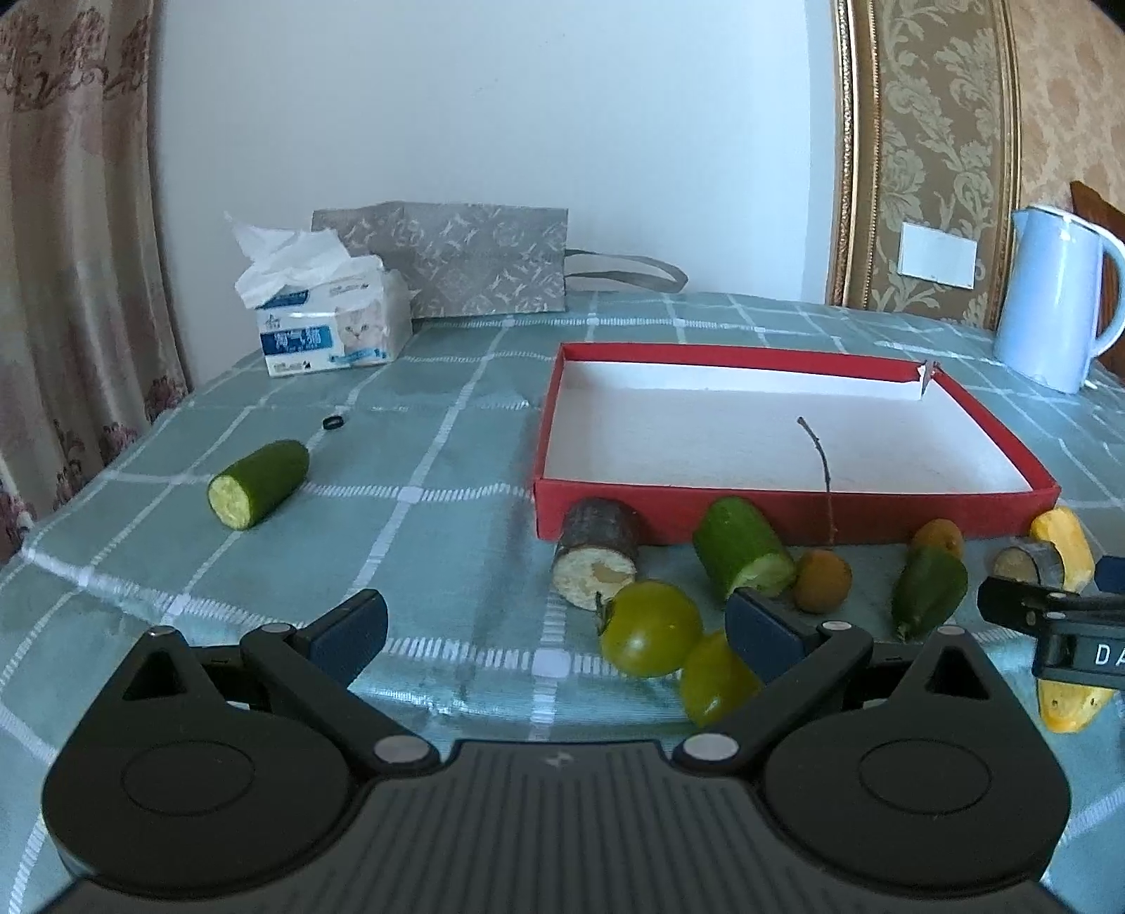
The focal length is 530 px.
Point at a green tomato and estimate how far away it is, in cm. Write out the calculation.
Location: (654, 626)
Endpoints: (618, 668), (678, 588)
Apparent span = √((678 - 618)² + (668 - 588)²) = 100 px
True span ≈ 3.4 cm
Depth = focal length · true span / apparent span = 530 · 3.4 / 100 = 18.0 cm
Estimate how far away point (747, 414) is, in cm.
34.7
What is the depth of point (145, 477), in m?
0.29
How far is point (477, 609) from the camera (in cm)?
20.6
